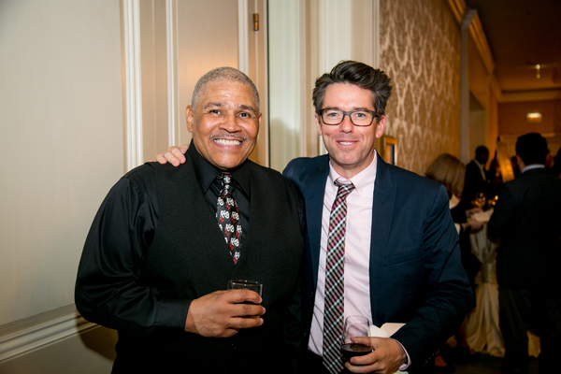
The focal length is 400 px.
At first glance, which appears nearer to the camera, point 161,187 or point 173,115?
point 161,187

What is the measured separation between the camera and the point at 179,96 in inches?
68.2

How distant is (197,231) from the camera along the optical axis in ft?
4.21

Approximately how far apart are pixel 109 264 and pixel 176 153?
1.42 feet

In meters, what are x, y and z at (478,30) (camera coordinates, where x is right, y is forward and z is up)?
(3.58, 7.27, 2.84)

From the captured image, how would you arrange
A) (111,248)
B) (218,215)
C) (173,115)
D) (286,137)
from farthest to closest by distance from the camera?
(286,137)
(173,115)
(218,215)
(111,248)

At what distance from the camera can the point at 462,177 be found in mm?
3697

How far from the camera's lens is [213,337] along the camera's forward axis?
1.19 metres

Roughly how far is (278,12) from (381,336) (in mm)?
2006

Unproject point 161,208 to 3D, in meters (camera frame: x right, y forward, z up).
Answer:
(-0.38, 1.27, -0.07)

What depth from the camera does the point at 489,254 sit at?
11.8 ft

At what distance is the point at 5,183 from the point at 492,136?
12960 millimetres

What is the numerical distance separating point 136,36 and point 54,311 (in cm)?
101

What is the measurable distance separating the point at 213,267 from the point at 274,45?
1708 mm

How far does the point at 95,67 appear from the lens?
1371 millimetres

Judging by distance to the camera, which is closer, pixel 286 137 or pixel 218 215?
pixel 218 215

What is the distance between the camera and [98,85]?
54.2 inches

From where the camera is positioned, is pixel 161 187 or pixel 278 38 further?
pixel 278 38

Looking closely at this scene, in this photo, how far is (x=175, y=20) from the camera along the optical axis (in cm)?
172

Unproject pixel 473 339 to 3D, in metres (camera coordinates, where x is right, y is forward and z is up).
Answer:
(1.80, 3.74, -1.43)

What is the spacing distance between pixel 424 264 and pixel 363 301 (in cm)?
27

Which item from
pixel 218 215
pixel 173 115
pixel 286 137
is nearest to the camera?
pixel 218 215

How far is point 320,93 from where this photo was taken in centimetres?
167
